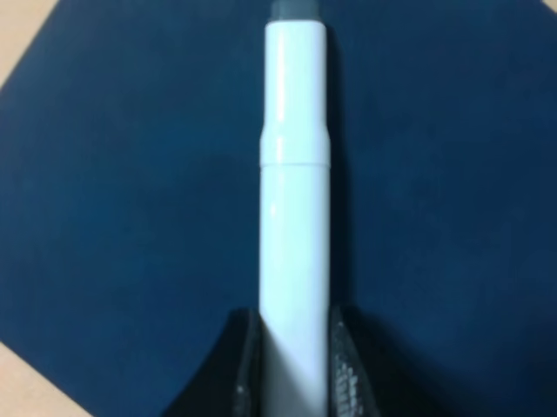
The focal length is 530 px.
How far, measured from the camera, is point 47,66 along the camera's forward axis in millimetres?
134

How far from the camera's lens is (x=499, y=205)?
12.8cm

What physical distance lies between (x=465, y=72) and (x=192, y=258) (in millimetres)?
80

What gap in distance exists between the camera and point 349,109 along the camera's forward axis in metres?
0.13

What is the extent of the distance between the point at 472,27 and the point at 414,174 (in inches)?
1.40

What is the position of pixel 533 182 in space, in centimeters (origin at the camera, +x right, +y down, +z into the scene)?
(6.0, -0.6, 12.6)

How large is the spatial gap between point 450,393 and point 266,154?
0.254 ft

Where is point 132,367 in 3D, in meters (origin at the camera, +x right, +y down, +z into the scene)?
(-0.040, 0.043, 0.143)

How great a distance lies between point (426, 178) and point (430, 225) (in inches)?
0.46

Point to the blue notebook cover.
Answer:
(130, 191)

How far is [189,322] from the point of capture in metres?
0.14

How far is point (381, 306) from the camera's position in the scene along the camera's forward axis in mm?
134

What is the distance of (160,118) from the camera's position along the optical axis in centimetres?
13.3

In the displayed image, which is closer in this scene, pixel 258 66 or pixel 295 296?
pixel 295 296

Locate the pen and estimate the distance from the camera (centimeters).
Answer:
(294, 209), 10.9 centimeters

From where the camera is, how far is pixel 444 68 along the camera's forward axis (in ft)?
0.41

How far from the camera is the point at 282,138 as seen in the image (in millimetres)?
112

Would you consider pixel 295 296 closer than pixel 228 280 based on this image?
Yes
